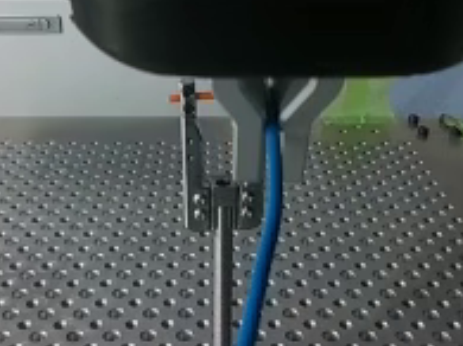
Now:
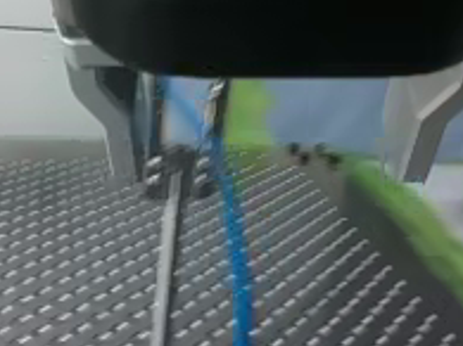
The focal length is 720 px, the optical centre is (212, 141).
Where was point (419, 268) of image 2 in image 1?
out of view
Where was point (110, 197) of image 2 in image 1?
hidden
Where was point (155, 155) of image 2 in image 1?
[206, 190]
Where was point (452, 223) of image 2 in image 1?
out of view
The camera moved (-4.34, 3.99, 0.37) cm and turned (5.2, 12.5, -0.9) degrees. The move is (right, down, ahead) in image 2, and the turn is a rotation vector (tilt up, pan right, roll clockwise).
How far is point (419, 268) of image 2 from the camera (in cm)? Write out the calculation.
Same point in image 1: out of view, so can't triangulate
Estimated depth ~ 48.4 cm
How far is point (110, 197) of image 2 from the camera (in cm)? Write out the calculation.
Same point in image 1: hidden, so can't triangulate
Estimated depth ~ 55.1 cm
